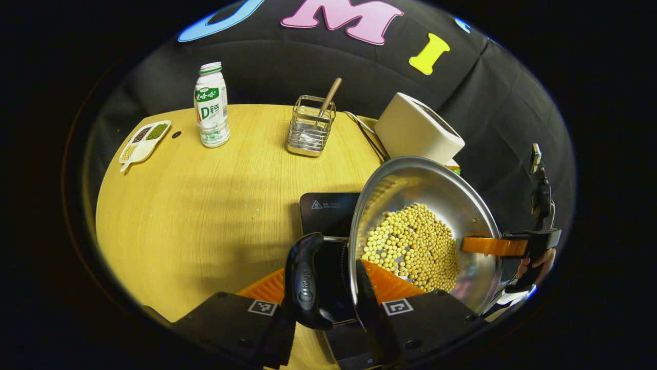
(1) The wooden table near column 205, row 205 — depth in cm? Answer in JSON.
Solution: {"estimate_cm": 20.2}
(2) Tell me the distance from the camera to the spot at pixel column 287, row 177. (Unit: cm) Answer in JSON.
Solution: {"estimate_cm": 27.8}
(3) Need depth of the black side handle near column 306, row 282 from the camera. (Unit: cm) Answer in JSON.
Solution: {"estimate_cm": 8.1}
